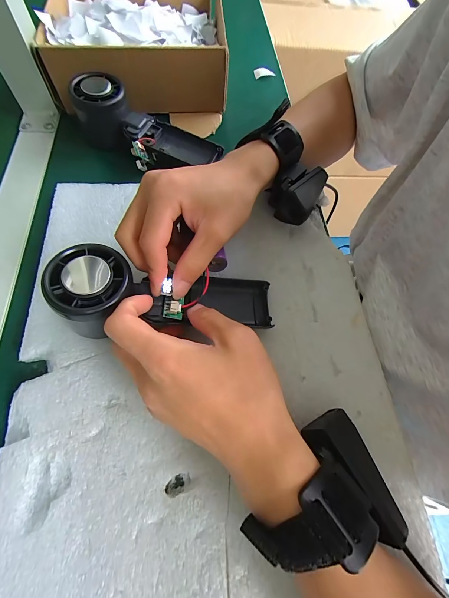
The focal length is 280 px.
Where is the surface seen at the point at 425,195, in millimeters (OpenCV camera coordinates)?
(158, -82, 220)

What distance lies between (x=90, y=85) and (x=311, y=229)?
0.273m

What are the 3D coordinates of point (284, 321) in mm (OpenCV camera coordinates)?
(51, 19, 244)

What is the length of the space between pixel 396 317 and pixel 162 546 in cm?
24.3

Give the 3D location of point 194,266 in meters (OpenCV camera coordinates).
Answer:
(-0.022, -0.024, 0.203)

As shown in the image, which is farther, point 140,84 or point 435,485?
point 140,84

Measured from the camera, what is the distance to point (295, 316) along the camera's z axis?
0.808 feet

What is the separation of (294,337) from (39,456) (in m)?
0.200

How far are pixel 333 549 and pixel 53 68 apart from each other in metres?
0.451

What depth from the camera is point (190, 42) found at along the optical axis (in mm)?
335

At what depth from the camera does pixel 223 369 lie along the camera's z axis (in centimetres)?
16.2

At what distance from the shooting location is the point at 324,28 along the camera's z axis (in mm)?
685

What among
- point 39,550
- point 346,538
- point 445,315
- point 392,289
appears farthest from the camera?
point 392,289

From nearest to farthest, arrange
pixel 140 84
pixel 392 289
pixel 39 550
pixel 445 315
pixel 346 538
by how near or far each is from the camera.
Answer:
pixel 346 538
pixel 39 550
pixel 445 315
pixel 392 289
pixel 140 84

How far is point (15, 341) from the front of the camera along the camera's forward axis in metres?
0.230

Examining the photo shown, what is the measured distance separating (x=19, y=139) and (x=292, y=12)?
0.696 meters

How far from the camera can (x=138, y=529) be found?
0.606 feet

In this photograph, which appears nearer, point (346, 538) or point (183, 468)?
point (346, 538)

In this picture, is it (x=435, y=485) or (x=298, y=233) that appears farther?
(x=298, y=233)

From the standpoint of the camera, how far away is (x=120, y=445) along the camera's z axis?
0.661 ft

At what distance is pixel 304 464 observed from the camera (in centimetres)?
14.9

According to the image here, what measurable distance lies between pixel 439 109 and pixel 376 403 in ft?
0.776

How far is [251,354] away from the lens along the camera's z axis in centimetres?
16.9
